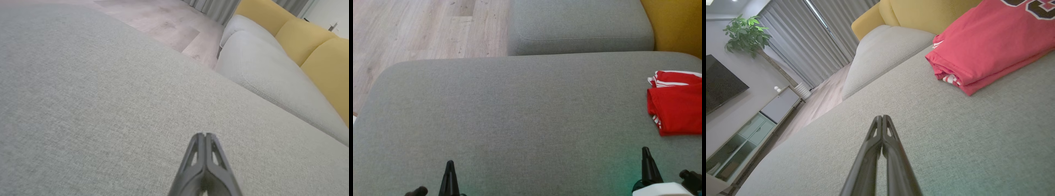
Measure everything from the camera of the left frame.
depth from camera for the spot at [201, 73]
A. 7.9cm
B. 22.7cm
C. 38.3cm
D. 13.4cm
C
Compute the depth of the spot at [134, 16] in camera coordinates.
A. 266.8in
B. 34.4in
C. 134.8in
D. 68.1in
D
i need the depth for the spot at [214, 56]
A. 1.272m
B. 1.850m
B
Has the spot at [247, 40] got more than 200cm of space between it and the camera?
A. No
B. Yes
A
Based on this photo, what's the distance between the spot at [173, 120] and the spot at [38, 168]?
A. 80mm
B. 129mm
B
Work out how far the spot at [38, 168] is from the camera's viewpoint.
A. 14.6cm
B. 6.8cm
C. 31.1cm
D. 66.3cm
A
